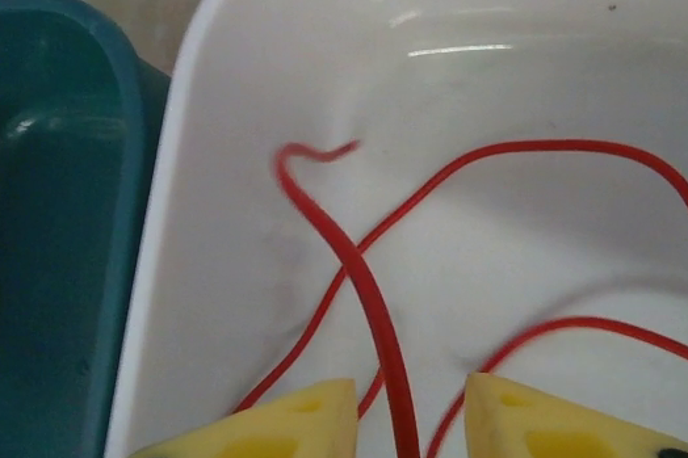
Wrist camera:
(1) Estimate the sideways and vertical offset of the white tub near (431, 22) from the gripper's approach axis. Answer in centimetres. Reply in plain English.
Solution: To center the white tub near (431, 22) on the tool axis, the gripper moves 0.7 cm right and 5.6 cm up.
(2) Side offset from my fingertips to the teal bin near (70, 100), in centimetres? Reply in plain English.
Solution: The lateral offset of the teal bin near (70, 100) from the gripper fingertips is 13.9 cm left.
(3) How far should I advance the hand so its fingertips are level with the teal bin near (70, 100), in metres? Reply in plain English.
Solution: The gripper's remaining advance to be level with the teal bin near (70, 100) is 0.138 m.
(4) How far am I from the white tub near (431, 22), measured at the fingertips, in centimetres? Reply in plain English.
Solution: Distance from the claw tips to the white tub near (431, 22) is estimated at 10.8 cm.
